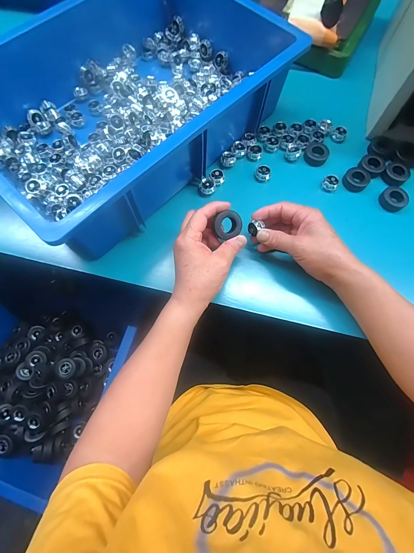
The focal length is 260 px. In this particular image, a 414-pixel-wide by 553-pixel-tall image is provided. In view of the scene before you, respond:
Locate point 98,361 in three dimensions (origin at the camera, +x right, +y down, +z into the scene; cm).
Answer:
(-22.5, 17.7, 53.6)

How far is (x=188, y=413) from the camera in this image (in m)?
0.408

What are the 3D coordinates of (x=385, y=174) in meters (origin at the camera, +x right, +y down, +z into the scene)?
(0.286, -0.164, 0.415)

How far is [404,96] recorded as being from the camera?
1.281 ft

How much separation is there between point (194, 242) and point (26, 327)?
18.89 inches

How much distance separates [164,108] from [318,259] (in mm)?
344

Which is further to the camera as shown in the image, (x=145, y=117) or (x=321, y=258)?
(x=145, y=117)

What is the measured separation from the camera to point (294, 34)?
37.4 cm

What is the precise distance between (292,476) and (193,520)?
100 millimetres

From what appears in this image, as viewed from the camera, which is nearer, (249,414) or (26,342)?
(249,414)

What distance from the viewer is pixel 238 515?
20.2 cm

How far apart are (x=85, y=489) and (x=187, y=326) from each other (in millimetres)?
171

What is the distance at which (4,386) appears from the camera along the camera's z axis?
19.82 inches

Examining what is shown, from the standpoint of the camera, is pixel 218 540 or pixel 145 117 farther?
pixel 145 117

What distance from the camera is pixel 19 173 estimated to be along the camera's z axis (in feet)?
1.306

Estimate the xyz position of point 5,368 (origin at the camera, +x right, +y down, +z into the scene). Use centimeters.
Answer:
(-40.3, 18.5, 51.8)

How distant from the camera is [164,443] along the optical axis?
1.243 ft

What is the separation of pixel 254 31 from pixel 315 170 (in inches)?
9.49

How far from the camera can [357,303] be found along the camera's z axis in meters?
0.314

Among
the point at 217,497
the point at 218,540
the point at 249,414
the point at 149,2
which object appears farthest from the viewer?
the point at 149,2

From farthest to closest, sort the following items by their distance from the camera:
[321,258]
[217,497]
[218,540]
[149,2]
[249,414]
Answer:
[149,2] → [249,414] → [321,258] → [217,497] → [218,540]

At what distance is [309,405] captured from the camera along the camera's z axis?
20.14 inches

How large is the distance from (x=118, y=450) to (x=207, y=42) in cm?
64.8
